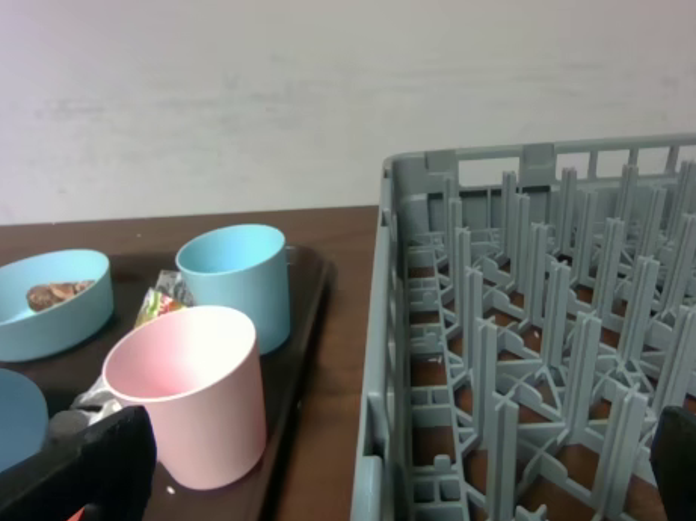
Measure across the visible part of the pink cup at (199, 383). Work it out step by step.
Physical size ≈ 10.0 cm
Edges: (155, 319), (255, 463)
Apparent size = √((255 - 155)² + (463 - 319)²) = 175 px
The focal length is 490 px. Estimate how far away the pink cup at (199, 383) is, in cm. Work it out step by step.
Distance = focal length × physical size / apparent size = 490 × 10.0 / 175 = 28.0 cm
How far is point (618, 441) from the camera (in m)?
0.238
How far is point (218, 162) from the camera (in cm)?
60.7
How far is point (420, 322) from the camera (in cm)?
39.4
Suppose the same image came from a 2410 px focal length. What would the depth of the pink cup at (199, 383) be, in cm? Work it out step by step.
Distance = focal length × physical size / apparent size = 2410 × 10.0 / 175 = 137.7 cm
